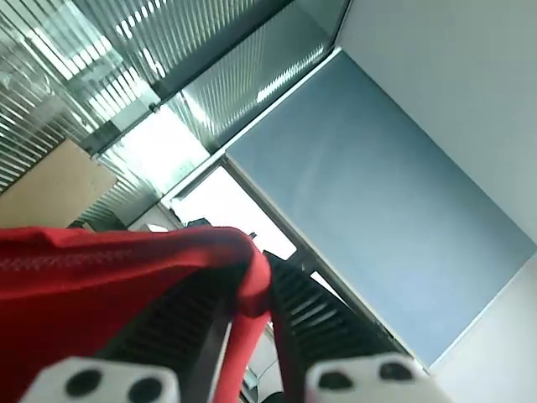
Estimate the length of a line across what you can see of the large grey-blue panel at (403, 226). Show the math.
Real size: about 161.4 cm
Opposite edges: (281, 104), (483, 307)
Size in the image = sqrt((483 - 281)^2 + (307 - 104)^2) = 286 px
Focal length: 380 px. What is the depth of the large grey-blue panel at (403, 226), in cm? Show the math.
Distance = focal length * real size / size in the image = 380 * 161.4 / 286 = 214.4 cm
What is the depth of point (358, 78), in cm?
213.8
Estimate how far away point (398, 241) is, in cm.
214.2
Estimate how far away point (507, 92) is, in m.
1.476
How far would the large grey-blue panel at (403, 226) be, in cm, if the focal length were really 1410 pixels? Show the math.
Distance = focal length * real size / size in the image = 1410 * 161.4 / 286 = 795.7 cm
